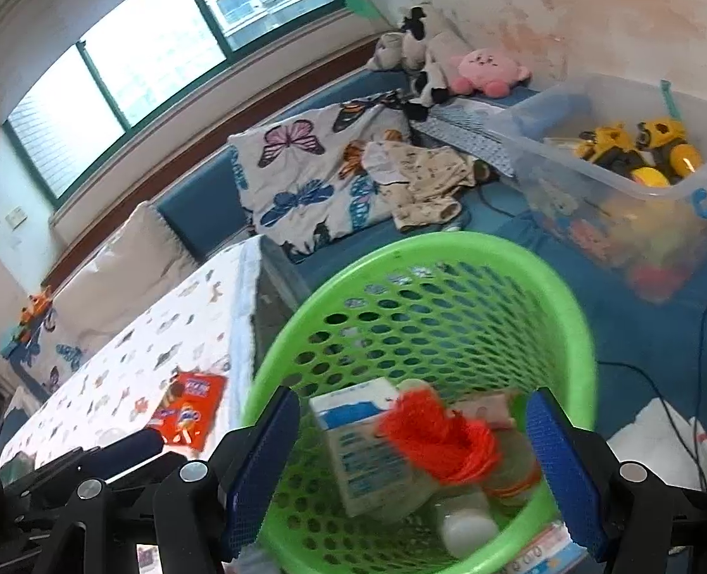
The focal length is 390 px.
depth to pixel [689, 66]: 15.4 inches
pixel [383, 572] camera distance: 7.6 inches
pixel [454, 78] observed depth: 38.5 inches
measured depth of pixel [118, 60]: 62.3 inches
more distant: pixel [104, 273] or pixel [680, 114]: pixel [104, 273]
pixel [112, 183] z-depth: 69.3 inches
